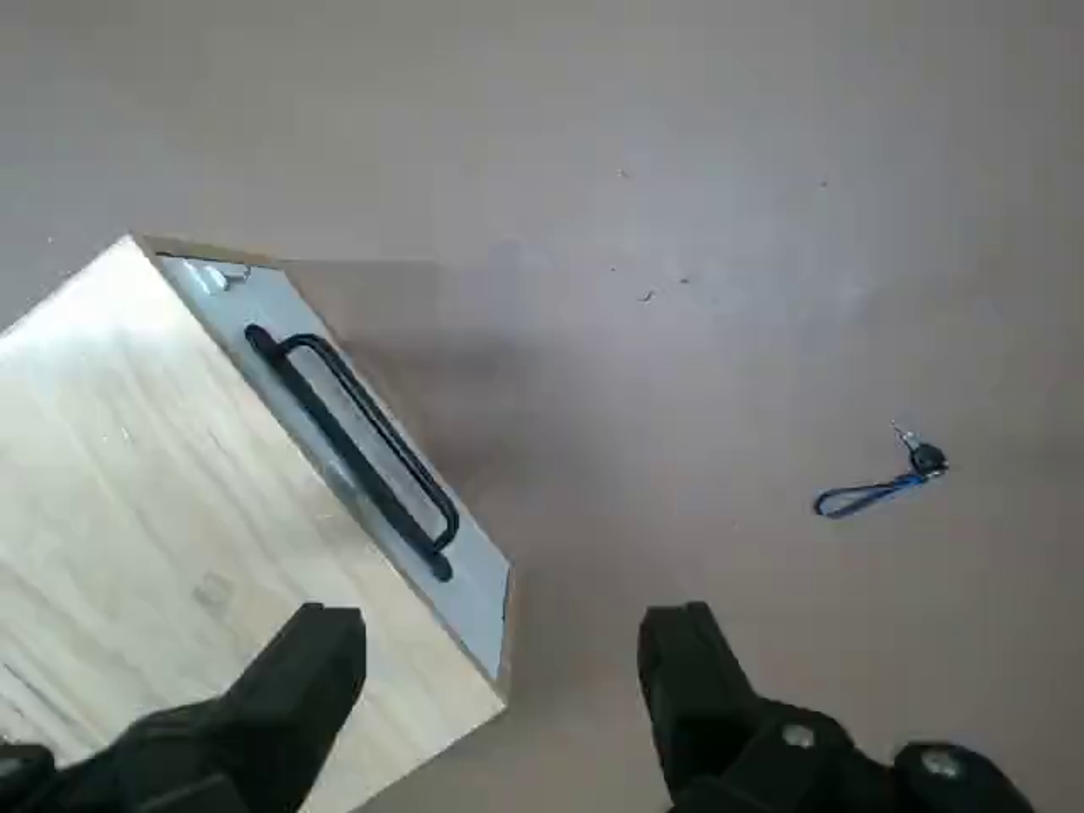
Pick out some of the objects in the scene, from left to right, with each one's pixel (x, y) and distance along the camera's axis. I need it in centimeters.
- wooden box: [190, 458]; 37.0 cm
- key with blue lanyard: [927, 461]; 58.7 cm

